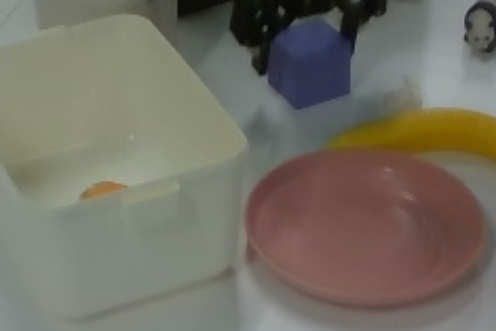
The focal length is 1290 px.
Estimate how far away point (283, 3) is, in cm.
117.0
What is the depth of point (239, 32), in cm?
118.7
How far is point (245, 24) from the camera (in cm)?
116.9
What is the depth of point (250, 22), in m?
1.169
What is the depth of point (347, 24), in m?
1.231
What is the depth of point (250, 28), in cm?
117.4
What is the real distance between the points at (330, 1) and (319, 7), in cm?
1.1
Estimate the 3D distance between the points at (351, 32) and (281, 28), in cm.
8.5
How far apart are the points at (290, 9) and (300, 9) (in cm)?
1.0
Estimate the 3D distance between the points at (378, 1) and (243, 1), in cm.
13.6
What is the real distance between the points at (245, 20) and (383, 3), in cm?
14.1
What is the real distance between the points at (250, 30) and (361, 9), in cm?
12.0
